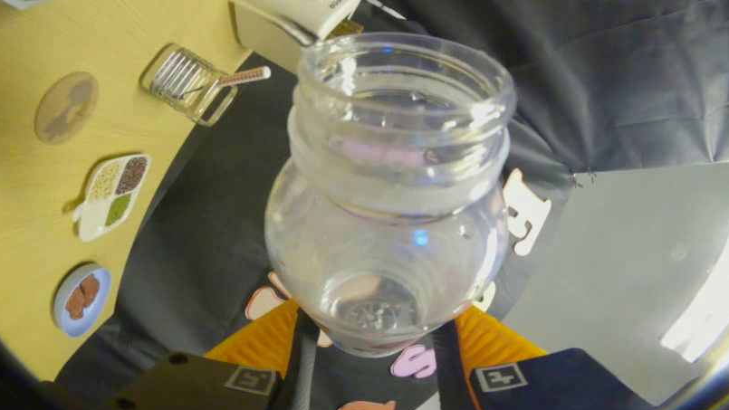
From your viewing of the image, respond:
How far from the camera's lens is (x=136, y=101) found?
0.284 meters

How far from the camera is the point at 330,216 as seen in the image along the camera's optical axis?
0.072 meters

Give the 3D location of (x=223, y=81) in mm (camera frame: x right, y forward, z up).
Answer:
(-167, 289, 158)

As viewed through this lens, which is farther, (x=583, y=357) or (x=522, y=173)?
(x=522, y=173)

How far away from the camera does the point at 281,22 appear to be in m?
0.316

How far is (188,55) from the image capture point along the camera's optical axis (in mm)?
278

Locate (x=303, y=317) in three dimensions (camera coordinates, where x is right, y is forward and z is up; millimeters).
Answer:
(-25, 114, -54)

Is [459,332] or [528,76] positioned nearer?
[459,332]

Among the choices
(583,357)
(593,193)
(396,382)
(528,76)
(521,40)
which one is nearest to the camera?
(583,357)

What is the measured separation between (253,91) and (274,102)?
0.224ft

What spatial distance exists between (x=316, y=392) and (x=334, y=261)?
40.25 inches

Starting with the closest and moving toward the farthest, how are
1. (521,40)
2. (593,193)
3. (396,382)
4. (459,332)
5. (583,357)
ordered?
(583,357) < (459,332) < (521,40) < (396,382) < (593,193)

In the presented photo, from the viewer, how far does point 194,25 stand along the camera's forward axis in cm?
28.0

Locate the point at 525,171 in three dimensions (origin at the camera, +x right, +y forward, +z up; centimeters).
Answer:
(62.1, 102.3, 13.7)

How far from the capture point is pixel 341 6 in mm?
313

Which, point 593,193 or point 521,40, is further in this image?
point 593,193

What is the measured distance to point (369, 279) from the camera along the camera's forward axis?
0.248 feet

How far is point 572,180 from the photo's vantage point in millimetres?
1139

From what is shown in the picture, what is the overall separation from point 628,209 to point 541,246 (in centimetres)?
52.7

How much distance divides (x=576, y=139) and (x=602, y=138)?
119 mm

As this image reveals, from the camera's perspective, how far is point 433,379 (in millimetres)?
996

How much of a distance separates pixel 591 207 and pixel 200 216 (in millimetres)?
1480

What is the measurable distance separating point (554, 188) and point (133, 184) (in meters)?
1.398
